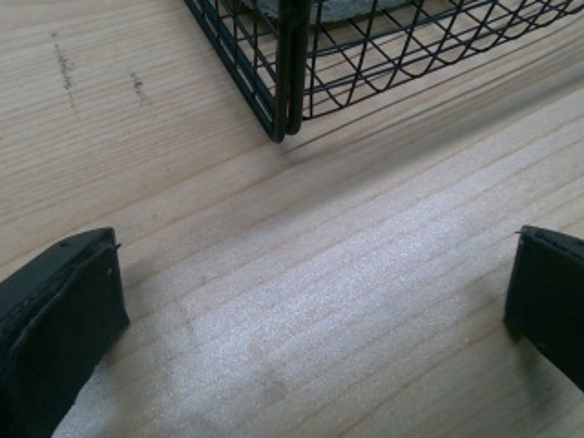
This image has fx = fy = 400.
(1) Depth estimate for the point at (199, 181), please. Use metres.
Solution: about 0.11 metres
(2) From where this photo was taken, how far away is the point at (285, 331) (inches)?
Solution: about 4 inches
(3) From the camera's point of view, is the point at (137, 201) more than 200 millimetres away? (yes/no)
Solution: no
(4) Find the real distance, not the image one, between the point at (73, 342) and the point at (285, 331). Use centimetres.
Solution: about 5 centimetres
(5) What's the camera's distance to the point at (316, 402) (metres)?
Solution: about 0.09 metres
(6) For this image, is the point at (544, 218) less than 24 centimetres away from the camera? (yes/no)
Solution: yes
